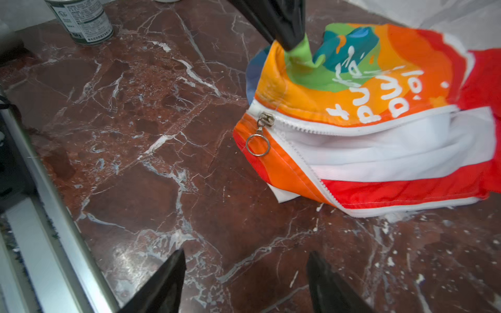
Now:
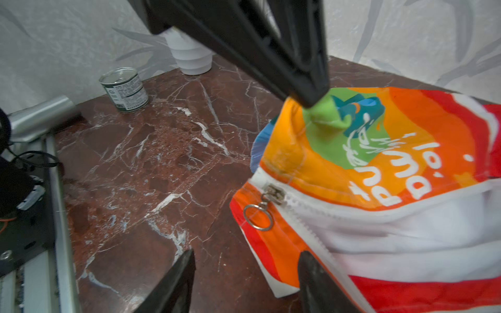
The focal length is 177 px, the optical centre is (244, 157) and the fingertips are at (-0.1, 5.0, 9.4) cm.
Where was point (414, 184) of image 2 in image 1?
[395, 105]
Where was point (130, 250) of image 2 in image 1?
[128, 190]
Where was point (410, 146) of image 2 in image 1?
[399, 72]
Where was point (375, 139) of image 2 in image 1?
[368, 72]
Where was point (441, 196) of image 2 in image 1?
[415, 114]
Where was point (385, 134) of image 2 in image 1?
[376, 67]
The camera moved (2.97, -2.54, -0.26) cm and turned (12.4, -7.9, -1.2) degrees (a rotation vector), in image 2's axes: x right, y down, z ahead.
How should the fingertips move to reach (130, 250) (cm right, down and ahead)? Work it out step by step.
Match in image 1: (128, 190)
Lens distortion: small, but non-square pixels can throw off triangulation
Estimated depth: about 20.8 cm
Right of the camera: about -13.4 cm
Down from the camera: about 10.2 cm
From the fingertips = (right, down, depth) - fingertips = (-13.4, 10.2, 20.8) - (-0.1, 5.0, 9.4) = (-13.3, 5.2, 11.4) cm
Between the fingers? no
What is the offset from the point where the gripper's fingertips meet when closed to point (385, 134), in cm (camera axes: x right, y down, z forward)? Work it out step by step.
Match in image 1: (376, 67)
Lens distortion: small, but non-square pixels can throw off triangulation
Estimated depth: about 21.3 cm
Right of the camera = (x - centre x) * depth / focal length = (385 - 244) * 21.3 / 177 = 17.0 cm
Down from the camera = (y - centre y) * depth / focal length = (134 - 157) * 21.3 / 177 = -2.8 cm
From the fingertips = (right, down, depth) - fingertips = (17.0, -2.8, 21.3) - (-0.1, 5.0, 9.4) = (17.1, -7.8, 11.9) cm
Between the fingers? no
